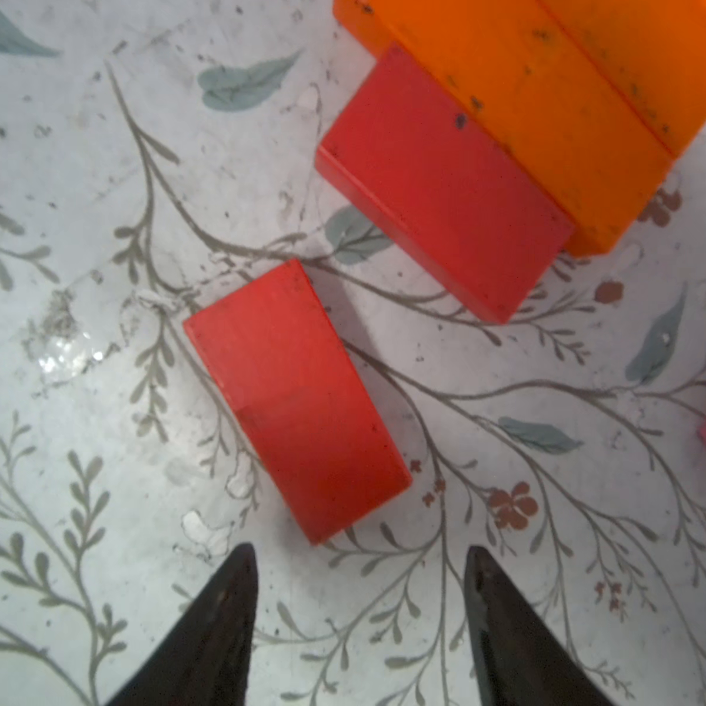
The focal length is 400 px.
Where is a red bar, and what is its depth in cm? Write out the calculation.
Pixel: (442, 183)
Endpoints: (350, 101), (541, 276)
Apparent size = √((541 − 350)² + (276 − 101)²) = 259 px
True size ≈ 6.0 cm
Distance from the camera = focal length × true size ÷ apparent size = 400 × 6.0 ÷ 259 = 9.3 cm
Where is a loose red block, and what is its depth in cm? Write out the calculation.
Pixel: (295, 398)
Endpoints: (246, 435), (356, 371)
Apparent size = √((356 − 246)² + (435 − 371)²) = 127 px
True size ≈ 3.0 cm
Distance from the camera = focal length × true size ÷ apparent size = 400 × 3.0 ÷ 127 = 9.4 cm
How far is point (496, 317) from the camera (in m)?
0.101
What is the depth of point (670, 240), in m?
0.119
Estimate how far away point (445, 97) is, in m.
0.092
